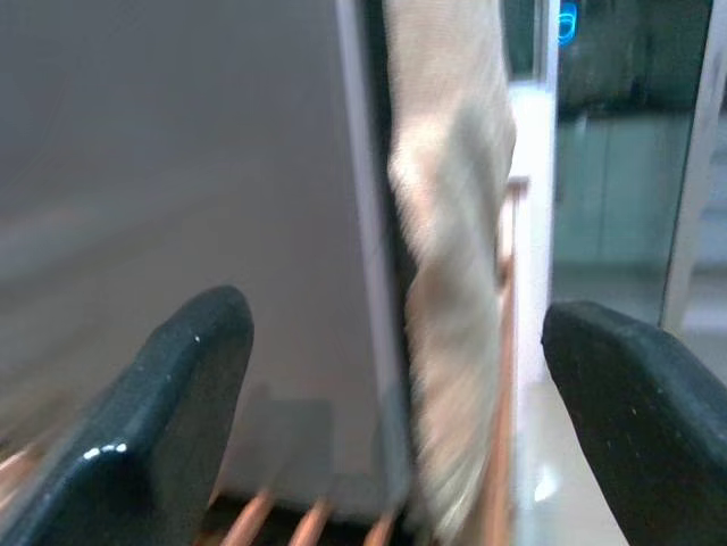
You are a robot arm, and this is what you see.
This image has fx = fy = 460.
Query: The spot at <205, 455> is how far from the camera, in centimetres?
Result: 7.3 centimetres
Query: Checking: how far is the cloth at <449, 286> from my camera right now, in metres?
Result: 0.231 metres
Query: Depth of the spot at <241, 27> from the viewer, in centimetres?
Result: 19.3 centimetres
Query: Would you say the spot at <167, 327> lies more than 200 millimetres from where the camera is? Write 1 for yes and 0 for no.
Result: 0
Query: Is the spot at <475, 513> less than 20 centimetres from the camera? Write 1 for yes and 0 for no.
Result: 0
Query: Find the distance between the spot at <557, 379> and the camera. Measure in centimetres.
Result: 9.5 centimetres
